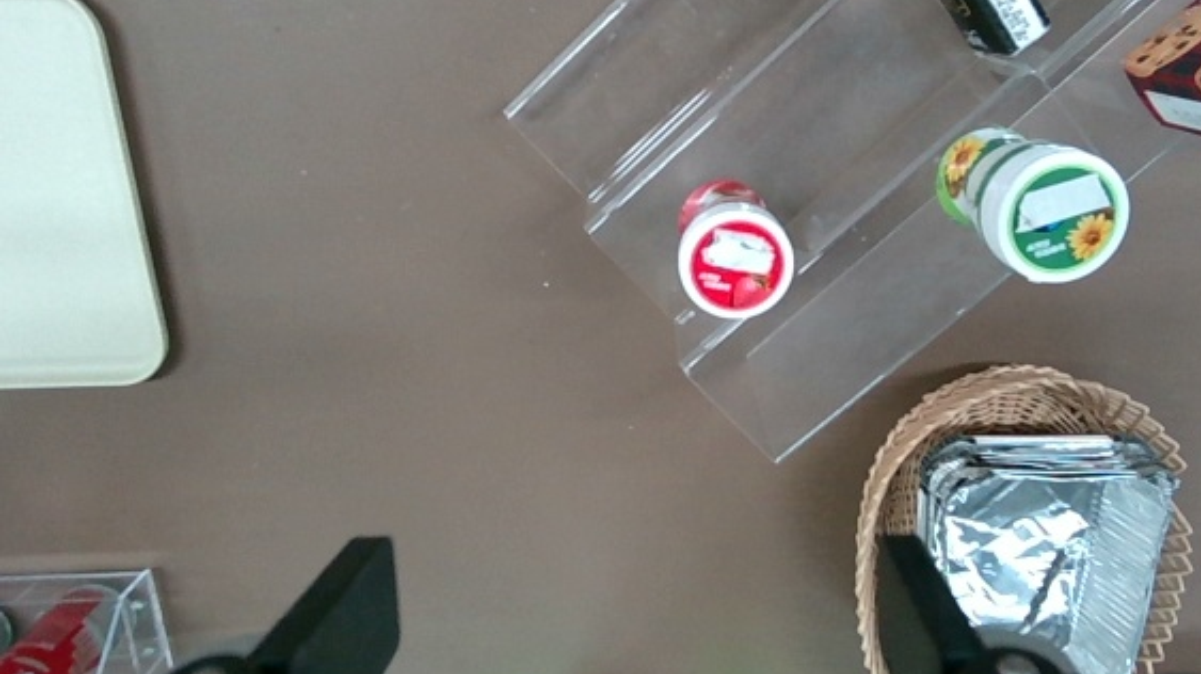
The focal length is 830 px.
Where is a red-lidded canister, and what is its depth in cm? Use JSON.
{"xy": [737, 257], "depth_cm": 38.9}
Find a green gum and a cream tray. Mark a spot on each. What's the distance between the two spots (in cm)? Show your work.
Green gum: at (1035, 203), depth ≈ 32.4 cm
Cream tray: at (65, 173), depth ≈ 53.5 cm
Offset in the image plane ≈ 55.0 cm
Depth offset = 53.5 - 32.4 = 21.1 cm
Total distance = √(offset in the image plane² + depth offset²) = √(55.0² + 21.1²) = 58.9 cm
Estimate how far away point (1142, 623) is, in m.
0.56
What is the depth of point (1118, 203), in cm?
32.3
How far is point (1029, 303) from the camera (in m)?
0.59
